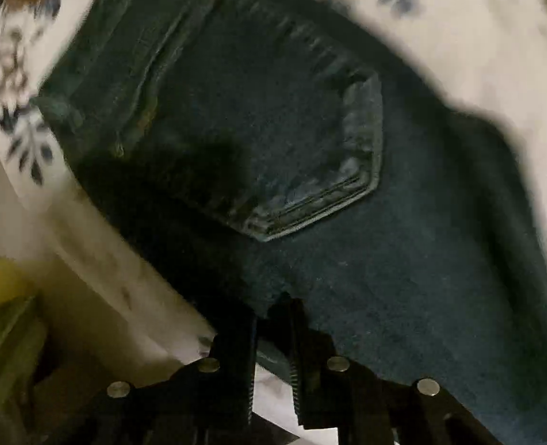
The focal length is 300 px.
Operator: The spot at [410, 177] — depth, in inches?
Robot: 5.8 in
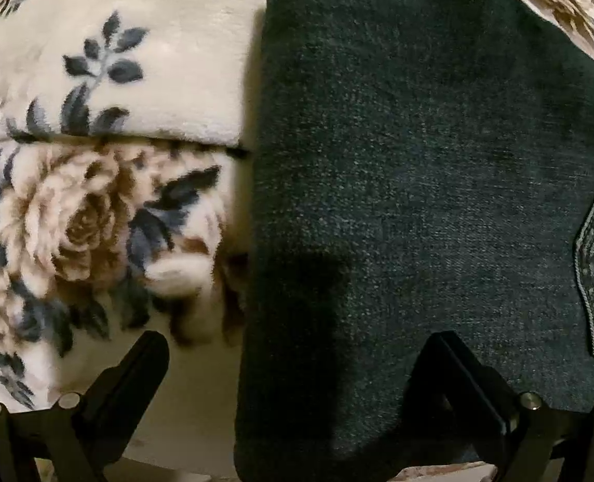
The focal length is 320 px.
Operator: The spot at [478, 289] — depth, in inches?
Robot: 4.5 in
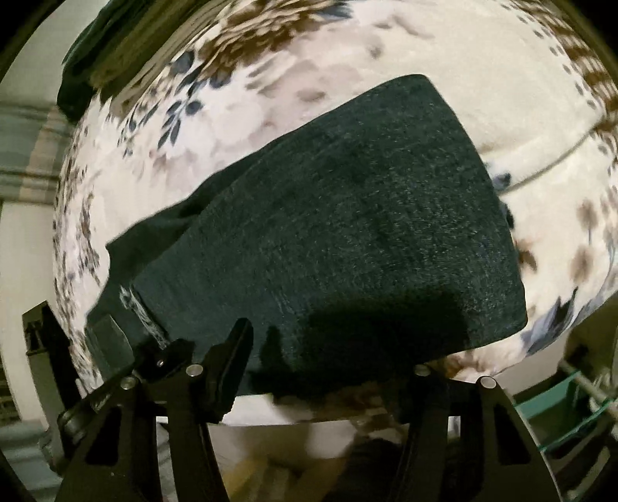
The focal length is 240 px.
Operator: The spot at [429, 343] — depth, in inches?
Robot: 4.6 in
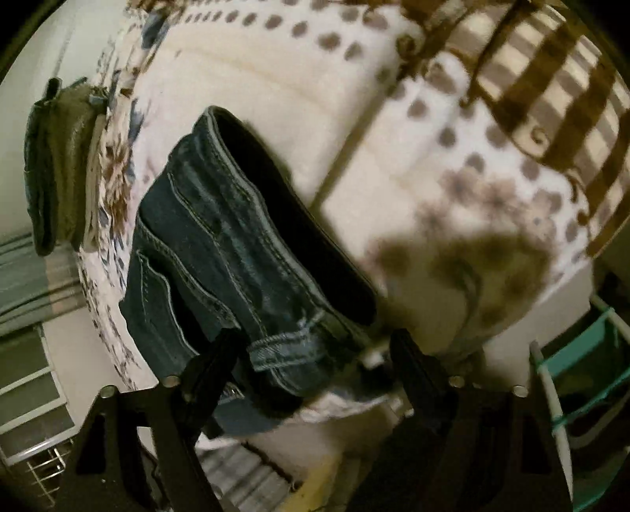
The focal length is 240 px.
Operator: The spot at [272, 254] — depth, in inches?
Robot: 3.9 in
